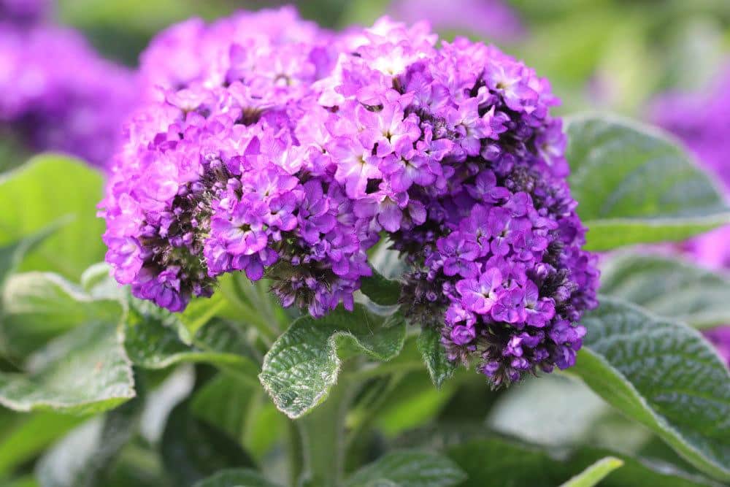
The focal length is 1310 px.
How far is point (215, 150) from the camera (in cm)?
21.3
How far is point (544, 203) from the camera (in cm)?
21.9
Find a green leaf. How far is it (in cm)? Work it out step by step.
Location: (320, 354)
Edge pixels: (264, 388), (398, 313)
Apparent size = √((398 − 264)² + (388 − 313)²) = 154 px
Physical size ≈ 2.5 cm
Distance = focal length × physical size / apparent size = 1310 × 2.5 / 154 = 21.3 cm
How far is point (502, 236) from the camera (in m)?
0.212
